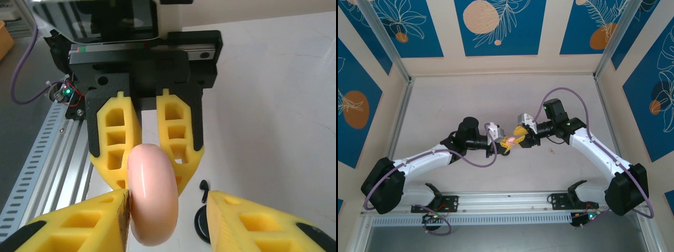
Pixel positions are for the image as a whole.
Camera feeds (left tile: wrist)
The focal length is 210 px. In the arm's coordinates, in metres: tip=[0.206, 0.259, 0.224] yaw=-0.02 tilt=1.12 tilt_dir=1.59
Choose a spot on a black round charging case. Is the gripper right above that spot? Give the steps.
Black round charging case: at (200, 225)
Spot straight below the gripper: (170, 200)
Offset right in the image ≈ 0.026 m
Offset up in the image ≈ 0.031 m (as if seen from straight overhead; perspective puts the point's pixel below the landing spot)
Image right, in the arm's axes = (cos(yaw), sin(yaw)) = (cos(-0.02), sin(-0.02)) = (1.000, -0.020)
Image up, in the arm's axes = (-sin(yaw), cos(yaw)) = (0.020, 1.000)
Move = offset right × image right + offset up × image up = 0.026 × (1.000, -0.020) + 0.031 × (0.020, 1.000) = (0.027, 0.030) m
Target = tip + move = (0.206, 0.259) + (0.027, 0.030) = (0.233, 0.289) m
Length of the move = √(0.027² + 0.030²) = 0.040 m
Lined up (within 0.02 m)? 0.040 ≥ 0.02, so no
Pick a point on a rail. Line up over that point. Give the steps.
Rail: at (47, 174)
Spot straight below the gripper: (170, 200)
Offset right in the image ≈ -0.230 m
Offset up in the image ≈ 0.120 m
Image right, in the arm's axes = (cos(yaw), sin(yaw)) = (cos(-0.02), sin(-0.02)) = (1.000, -0.020)
Image up, in the arm's axes = (-sin(yaw), cos(yaw)) = (0.020, 1.000)
Move = offset right × image right + offset up × image up = -0.230 × (1.000, -0.020) + 0.120 × (0.020, 1.000) = (-0.228, 0.125) m
Target = tip + move = (0.206, 0.259) + (-0.228, 0.125) = (-0.022, 0.384) m
Length of the move = √((-0.228)² + 0.125²) = 0.260 m
Lined up to begin with (within 0.02 m)? 0.260 ≥ 0.02, so no
